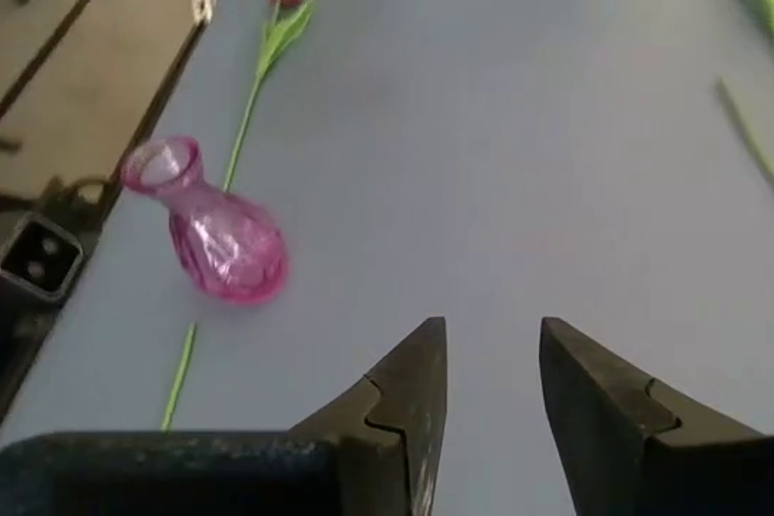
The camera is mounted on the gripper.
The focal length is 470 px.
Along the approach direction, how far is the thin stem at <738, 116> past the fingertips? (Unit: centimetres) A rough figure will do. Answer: 28 cm in the pointing direction.
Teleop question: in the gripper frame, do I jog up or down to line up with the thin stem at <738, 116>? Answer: Move up.
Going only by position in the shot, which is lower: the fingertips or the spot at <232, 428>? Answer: In the shot, the spot at <232, 428> appears lower than the fingertips.
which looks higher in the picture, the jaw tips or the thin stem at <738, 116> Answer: In the picture, the thin stem at <738, 116> appears higher than the jaw tips.
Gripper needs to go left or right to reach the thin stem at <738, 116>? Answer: It's right for the thin stem at <738, 116>.
